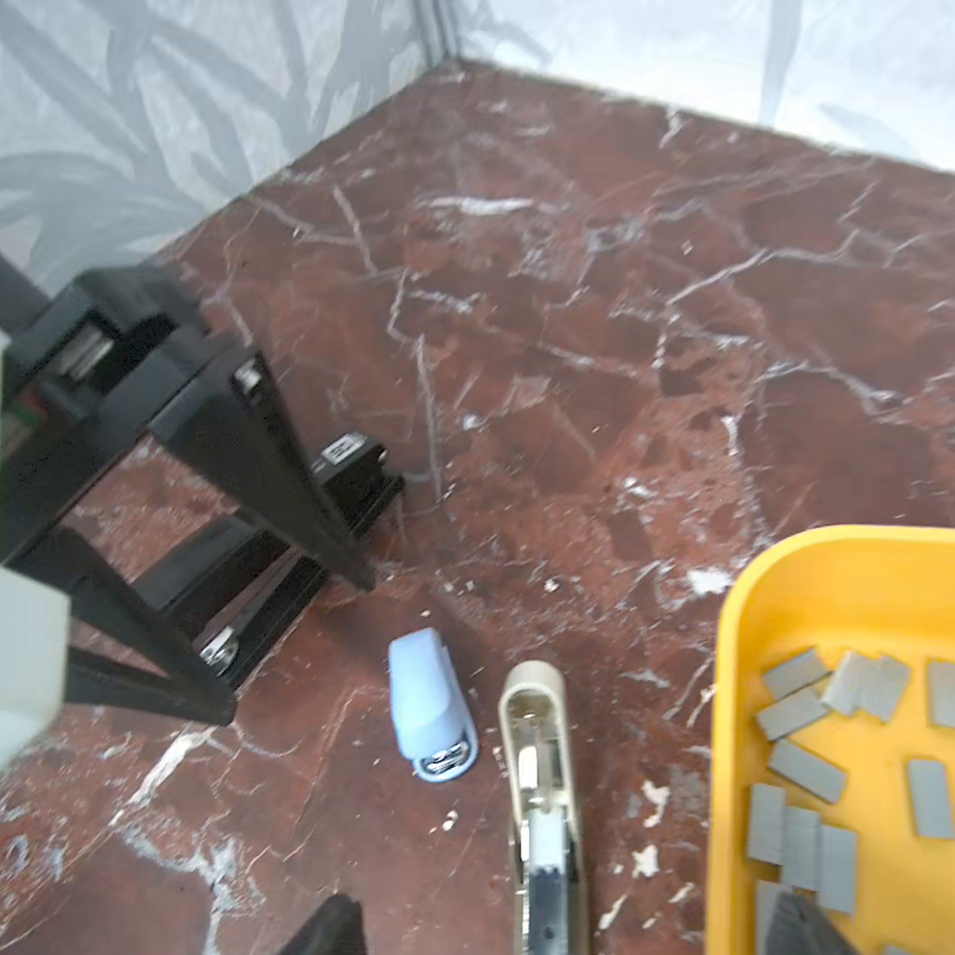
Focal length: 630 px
Question: Dragging a cursor across the photo from the right edge to the left edge, which would it pass first, the beige stapler or the staples?
A: the beige stapler
B: the staples
Answer: B

Question: If you cut the photo in half but wanted to keep the staples, which half would you keep, left or right?
A: right
B: left
Answer: A

